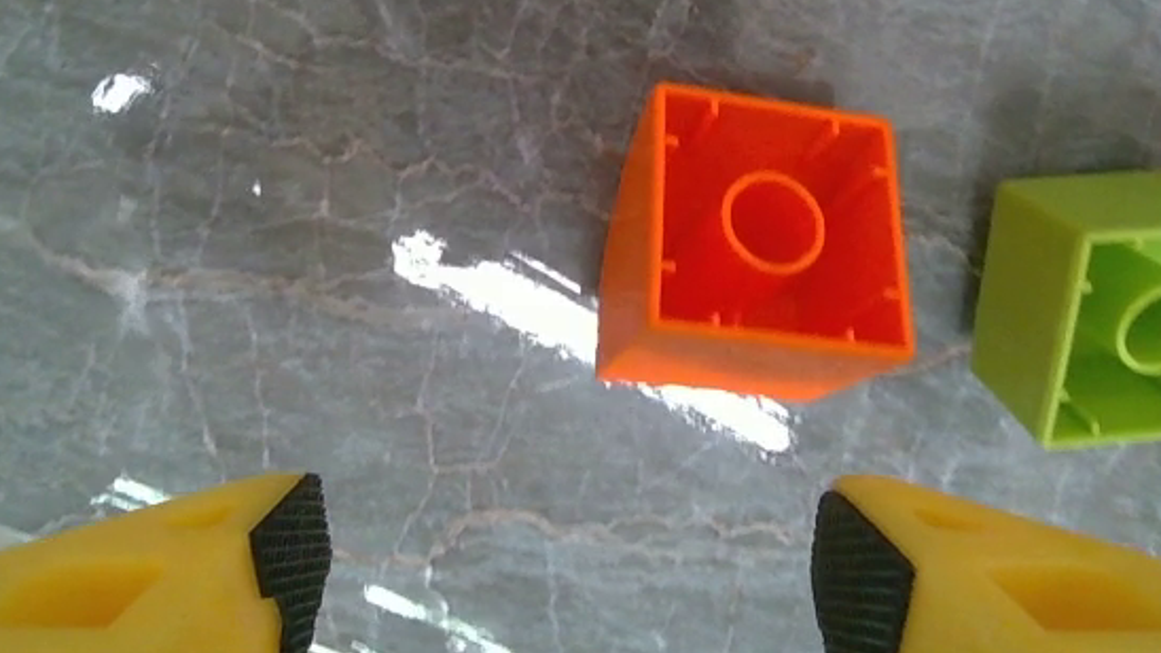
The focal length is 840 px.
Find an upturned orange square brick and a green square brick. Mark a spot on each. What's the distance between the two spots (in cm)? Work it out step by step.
Upturned orange square brick: pixel (757, 242), depth ≈ 10.6 cm
Green square brick: pixel (1121, 306), depth ≈ 10.6 cm
Gap across the image ≈ 4.8 cm
Depth gap = 10.6 − 10.6 = 0.0 cm
Straight-line distance = √(gap across the image² + depth gap²) = √(4.8² + 0.0²) = 4.8 cm
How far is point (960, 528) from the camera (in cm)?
7.5
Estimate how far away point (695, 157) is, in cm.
10.5
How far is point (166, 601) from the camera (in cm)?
6.3
